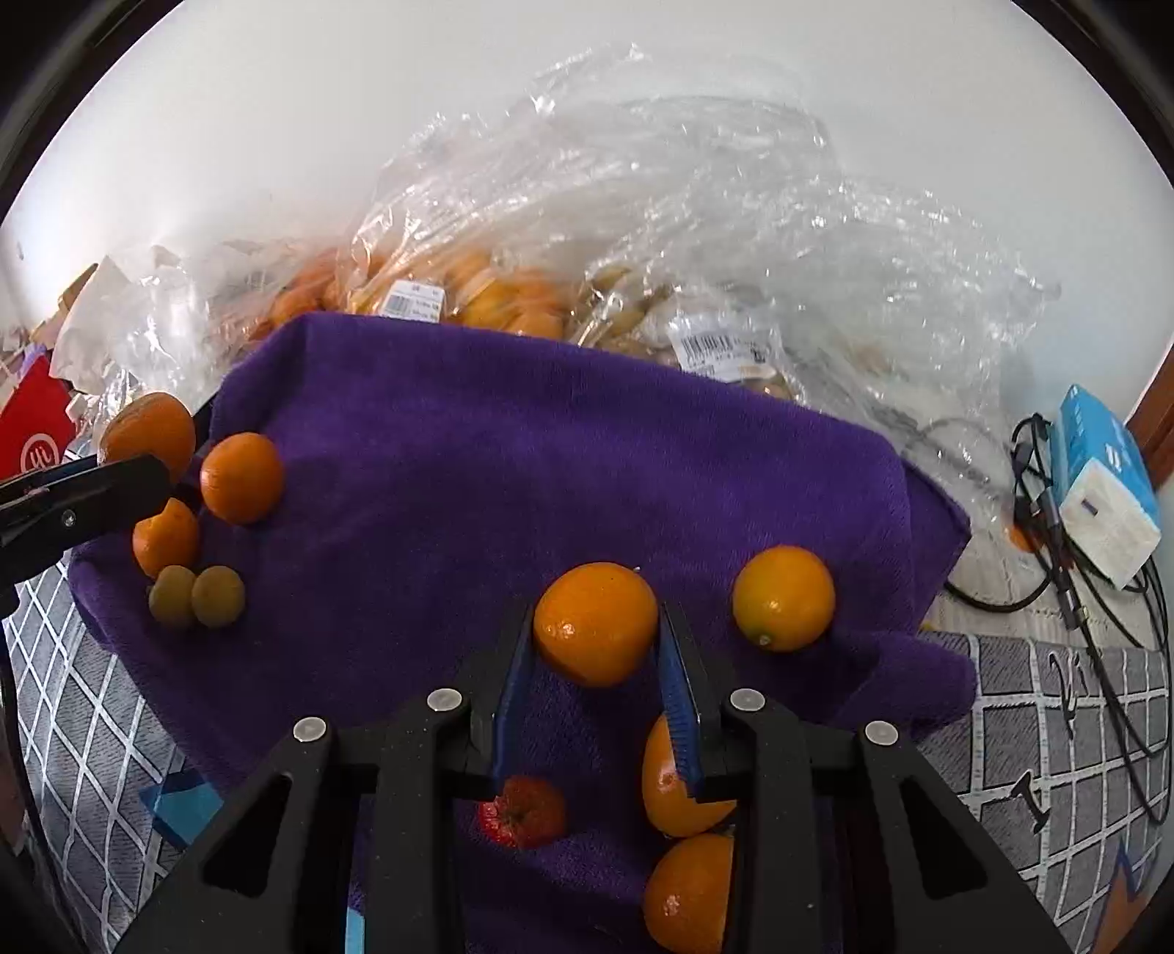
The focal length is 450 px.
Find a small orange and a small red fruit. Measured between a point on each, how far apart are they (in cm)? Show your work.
Small orange: at (595, 622), depth ≈ 10.4 cm
Small red fruit: at (525, 812), depth ≈ 9.3 cm
Gap in the image plane ≈ 5.3 cm
Depth gap = 10.4 - 9.3 = 1.1 cm
Straight-line distance = √(gap in the image plane² + depth gap²) = √(5.3² + 1.1²) = 5.4 cm
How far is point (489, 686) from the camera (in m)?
0.08
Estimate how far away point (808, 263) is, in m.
0.20
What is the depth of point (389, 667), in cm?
13.3
